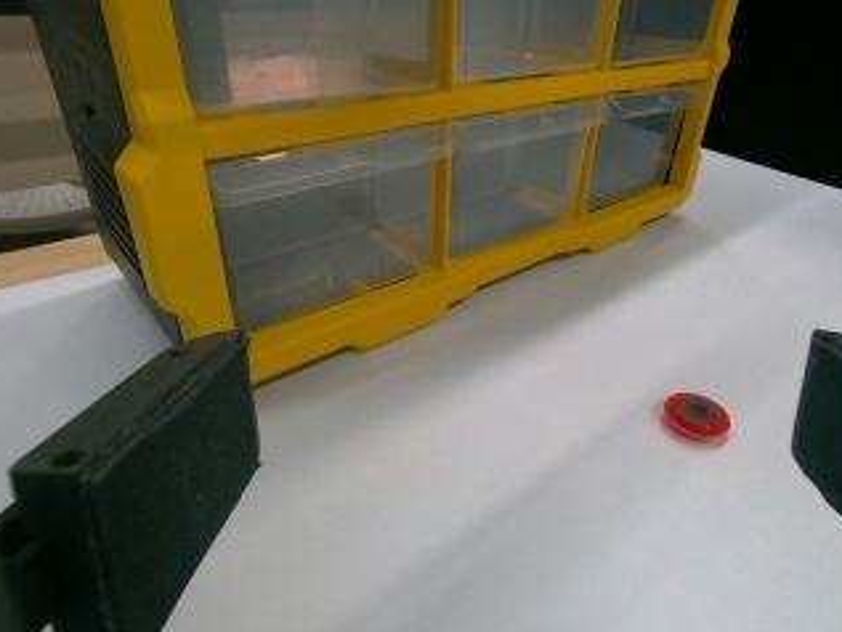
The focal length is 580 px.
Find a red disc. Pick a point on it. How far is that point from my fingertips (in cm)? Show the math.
Where the fingertips would meet: pixel (511, 357), depth ≈ 11.4 cm
Red disc: pixel (699, 418), depth ≈ 25.7 cm
Ahead = object depth - fingertip depth = 25.7 - 11.4 = 14.3 cm
Right of the fingertips ≈ 9.6 cm
Down from the fingertips ≈ 3.7 cm
Distance = √(ahead² + right² + down²) = √(14.3² + 9.6² + 3.7²) = 17.6 cm
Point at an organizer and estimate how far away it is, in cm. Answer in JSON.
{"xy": [351, 152], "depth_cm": 24.2}
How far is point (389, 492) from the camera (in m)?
0.22
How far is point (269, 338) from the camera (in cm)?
25.9
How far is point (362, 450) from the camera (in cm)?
24.0
